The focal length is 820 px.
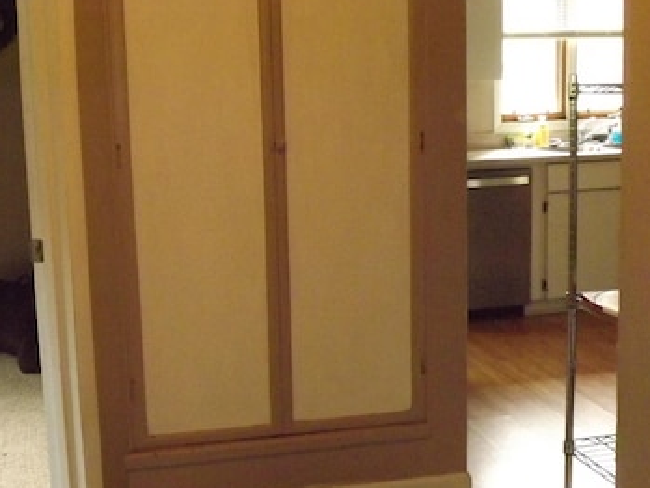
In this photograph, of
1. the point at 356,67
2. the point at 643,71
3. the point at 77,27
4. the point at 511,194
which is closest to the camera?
the point at 643,71

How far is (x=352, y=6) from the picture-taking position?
2.45 m

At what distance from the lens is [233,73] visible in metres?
2.39

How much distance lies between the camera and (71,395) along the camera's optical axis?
2.24 meters

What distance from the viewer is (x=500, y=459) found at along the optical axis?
10.5 ft

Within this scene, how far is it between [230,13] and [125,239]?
736 millimetres

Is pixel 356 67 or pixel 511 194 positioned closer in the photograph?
pixel 356 67

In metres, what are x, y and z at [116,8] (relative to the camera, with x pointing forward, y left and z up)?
(2.25, 0.60, 0.67)

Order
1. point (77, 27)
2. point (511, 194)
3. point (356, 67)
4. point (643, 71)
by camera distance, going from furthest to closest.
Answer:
point (511, 194) → point (356, 67) → point (77, 27) → point (643, 71)

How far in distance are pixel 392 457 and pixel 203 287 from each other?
0.85 meters

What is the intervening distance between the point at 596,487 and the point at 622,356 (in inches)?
56.2

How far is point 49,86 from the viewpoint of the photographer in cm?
207

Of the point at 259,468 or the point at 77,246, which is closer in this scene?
the point at 77,246

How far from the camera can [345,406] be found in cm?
268

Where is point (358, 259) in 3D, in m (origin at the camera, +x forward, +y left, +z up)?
(2.61, -0.10, -0.05)

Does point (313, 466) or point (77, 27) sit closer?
point (77, 27)

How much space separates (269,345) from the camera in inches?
102

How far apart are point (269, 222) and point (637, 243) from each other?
115cm

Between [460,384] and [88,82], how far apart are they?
1.53m

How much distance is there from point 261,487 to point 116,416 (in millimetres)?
532

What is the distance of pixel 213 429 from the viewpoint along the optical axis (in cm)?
256

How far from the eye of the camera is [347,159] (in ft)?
8.34

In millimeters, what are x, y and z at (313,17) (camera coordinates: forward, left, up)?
(2428, 34, 681)
